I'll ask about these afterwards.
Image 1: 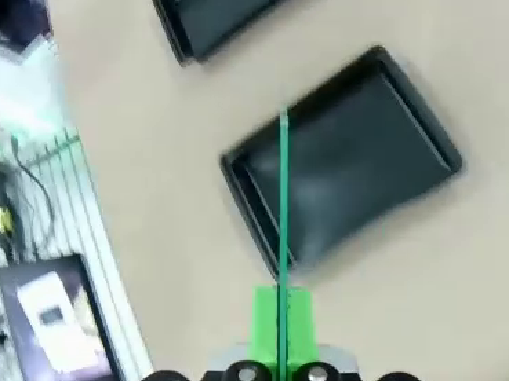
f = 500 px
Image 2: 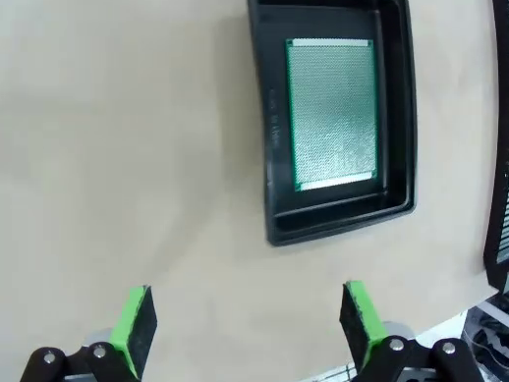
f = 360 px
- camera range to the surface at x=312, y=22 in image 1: 19 inches
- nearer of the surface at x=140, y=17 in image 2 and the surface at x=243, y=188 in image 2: the surface at x=140, y=17 in image 2
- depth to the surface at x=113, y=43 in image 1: 25 inches
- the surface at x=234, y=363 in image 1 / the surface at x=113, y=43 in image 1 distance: 24 inches
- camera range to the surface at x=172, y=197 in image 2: 10 inches
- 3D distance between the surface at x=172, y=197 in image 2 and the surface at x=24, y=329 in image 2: 7 inches
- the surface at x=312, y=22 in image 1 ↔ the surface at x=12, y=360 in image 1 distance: 32 inches
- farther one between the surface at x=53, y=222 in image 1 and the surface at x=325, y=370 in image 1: the surface at x=53, y=222 in image 1
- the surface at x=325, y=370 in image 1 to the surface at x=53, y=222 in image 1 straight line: 33 inches
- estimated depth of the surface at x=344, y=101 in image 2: 11 inches
